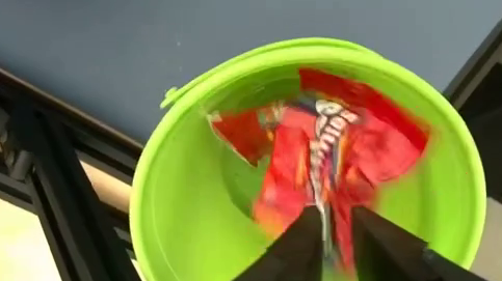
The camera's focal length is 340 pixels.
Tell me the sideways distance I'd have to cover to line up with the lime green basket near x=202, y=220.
Just about 6.1 cm left.
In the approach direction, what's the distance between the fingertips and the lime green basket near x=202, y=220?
Roughly 5.5 cm ahead of the tips.
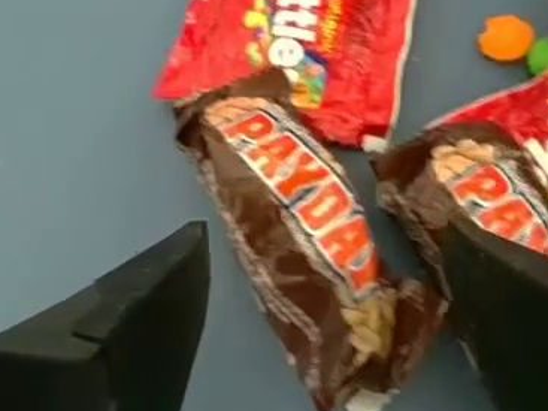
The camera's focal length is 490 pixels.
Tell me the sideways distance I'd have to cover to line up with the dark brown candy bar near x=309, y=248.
Just about 0.4 cm left.
